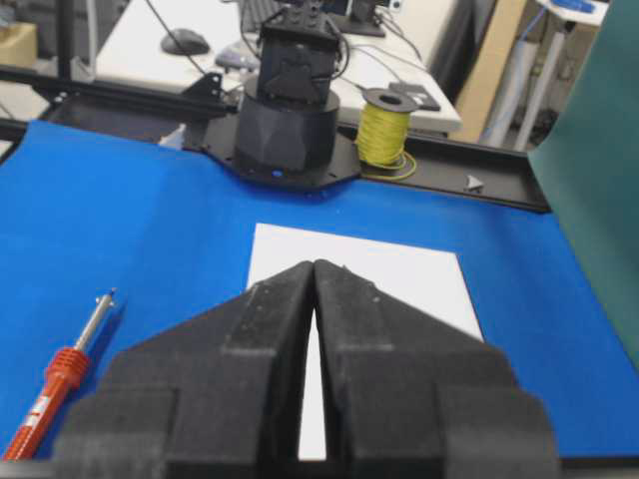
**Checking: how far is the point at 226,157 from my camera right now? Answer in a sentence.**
The photo places the point at 226,157 at a depth of 68.9 cm.

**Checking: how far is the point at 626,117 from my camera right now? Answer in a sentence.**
The photo places the point at 626,117 at a depth of 61.5 cm.

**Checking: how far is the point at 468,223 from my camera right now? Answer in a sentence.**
The photo places the point at 468,223 at a depth of 70.9 cm.

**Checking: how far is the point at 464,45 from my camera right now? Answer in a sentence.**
The photo places the point at 464,45 at a depth of 195.9 cm.

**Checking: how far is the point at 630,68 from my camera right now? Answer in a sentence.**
The photo places the point at 630,68 at a depth of 61.3 cm.

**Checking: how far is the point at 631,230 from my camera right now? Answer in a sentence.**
The photo places the point at 631,230 at a depth of 59.9 cm.

